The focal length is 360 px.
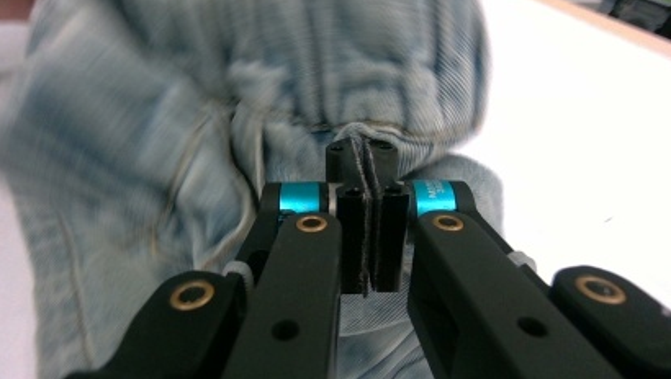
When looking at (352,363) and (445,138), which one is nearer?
(352,363)

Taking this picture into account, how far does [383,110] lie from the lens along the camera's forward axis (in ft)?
0.483

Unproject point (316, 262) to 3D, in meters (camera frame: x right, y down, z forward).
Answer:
(-0.003, 0.013, 0.065)

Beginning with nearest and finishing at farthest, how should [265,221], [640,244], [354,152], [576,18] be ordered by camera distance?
1. [265,221]
2. [354,152]
3. [640,244]
4. [576,18]

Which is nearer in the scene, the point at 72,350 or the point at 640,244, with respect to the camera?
the point at 72,350

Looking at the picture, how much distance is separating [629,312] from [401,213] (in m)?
0.048

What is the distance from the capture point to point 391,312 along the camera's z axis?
114 millimetres

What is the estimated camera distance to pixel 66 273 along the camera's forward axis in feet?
0.524

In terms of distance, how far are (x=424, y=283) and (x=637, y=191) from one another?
0.635 feet

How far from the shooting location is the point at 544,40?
31.5 centimetres

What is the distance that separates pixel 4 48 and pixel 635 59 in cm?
54.5

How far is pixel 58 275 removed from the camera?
0.161m

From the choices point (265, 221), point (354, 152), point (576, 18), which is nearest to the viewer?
point (265, 221)

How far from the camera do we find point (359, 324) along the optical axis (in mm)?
116

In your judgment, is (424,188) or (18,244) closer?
(424,188)

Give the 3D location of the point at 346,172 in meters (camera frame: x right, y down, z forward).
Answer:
(0.003, -0.005, 0.102)

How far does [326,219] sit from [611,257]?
168 millimetres

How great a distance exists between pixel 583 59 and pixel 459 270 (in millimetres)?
318

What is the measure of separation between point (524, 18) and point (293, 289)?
1.274 feet

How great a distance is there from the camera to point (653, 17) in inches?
43.65

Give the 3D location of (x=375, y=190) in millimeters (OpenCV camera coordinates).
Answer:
(11, 0, 95)

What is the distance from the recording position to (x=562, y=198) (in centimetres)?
19.8

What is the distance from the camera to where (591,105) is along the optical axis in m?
0.252
